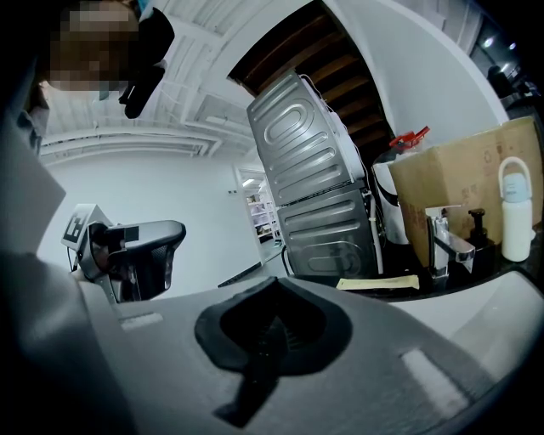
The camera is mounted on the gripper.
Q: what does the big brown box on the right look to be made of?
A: Cardboard, by the look of it
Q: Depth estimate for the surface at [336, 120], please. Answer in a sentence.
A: It's about 0.61 m away.
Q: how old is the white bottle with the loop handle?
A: Can't tell the bottle's age from a photo.
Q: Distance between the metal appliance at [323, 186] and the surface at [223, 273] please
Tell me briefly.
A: About 1.99 m, straight-line.
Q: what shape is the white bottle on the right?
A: It's roughly cylindrical, with a loop handle on top.
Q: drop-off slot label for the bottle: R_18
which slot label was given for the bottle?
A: R_18
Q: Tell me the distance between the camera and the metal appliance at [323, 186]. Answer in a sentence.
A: Its depth is about 0.61 m.
